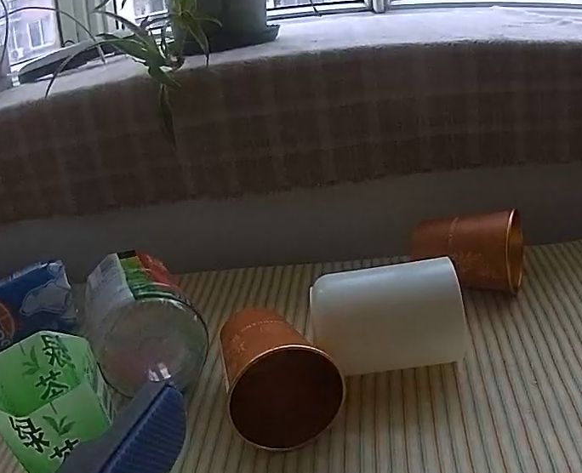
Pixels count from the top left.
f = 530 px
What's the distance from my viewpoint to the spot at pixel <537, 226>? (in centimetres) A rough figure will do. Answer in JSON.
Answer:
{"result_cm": 52}
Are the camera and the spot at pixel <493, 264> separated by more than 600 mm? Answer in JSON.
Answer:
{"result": false}
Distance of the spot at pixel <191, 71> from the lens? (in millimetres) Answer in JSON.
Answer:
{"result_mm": 479}
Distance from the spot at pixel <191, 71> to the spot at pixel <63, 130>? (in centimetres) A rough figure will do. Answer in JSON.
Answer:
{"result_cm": 16}
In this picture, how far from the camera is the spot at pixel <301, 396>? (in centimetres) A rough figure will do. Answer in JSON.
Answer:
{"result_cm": 33}
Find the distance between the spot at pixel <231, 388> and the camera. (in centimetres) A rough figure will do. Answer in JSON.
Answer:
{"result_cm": 28}
